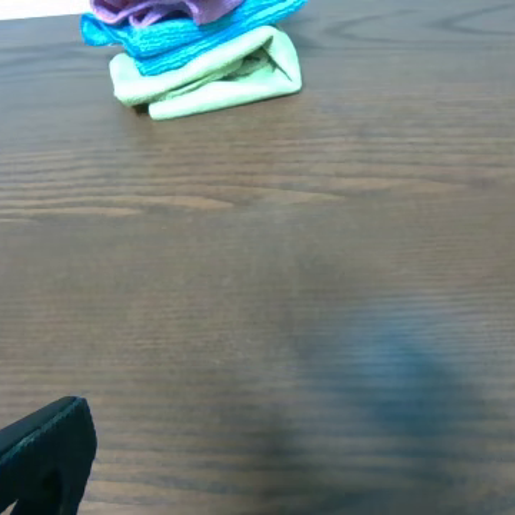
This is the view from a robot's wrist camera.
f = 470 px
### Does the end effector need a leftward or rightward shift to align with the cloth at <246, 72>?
left

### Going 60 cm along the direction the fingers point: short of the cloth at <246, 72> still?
no

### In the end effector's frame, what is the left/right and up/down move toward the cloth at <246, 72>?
left 4.7 cm, up 4.1 cm

